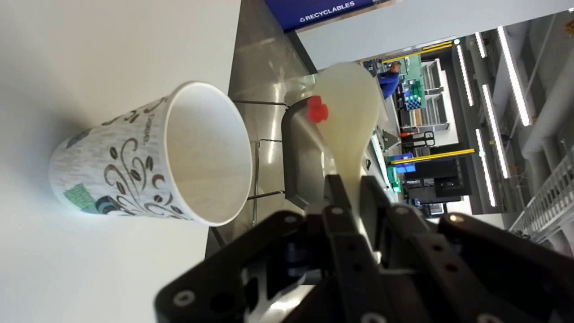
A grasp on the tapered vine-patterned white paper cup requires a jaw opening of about 0.070 meters.
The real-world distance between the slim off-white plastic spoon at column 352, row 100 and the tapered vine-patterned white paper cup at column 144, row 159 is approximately 0.116 meters.
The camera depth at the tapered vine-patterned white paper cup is 0.174 meters.
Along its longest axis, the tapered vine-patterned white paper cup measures 0.126 meters.
